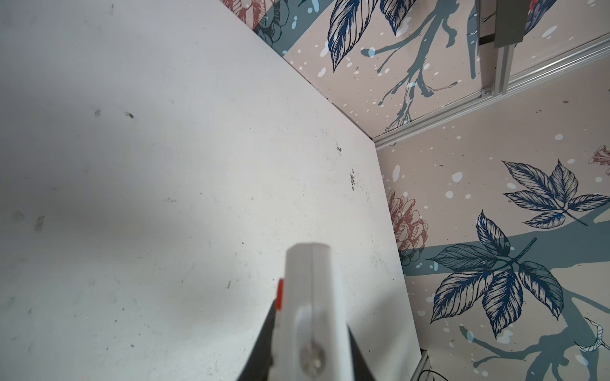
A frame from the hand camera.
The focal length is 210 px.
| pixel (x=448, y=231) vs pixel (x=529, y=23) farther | pixel (x=448, y=231) |
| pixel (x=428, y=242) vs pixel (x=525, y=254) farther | pixel (x=428, y=242) |
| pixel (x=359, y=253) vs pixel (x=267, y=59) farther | pixel (x=359, y=253) |
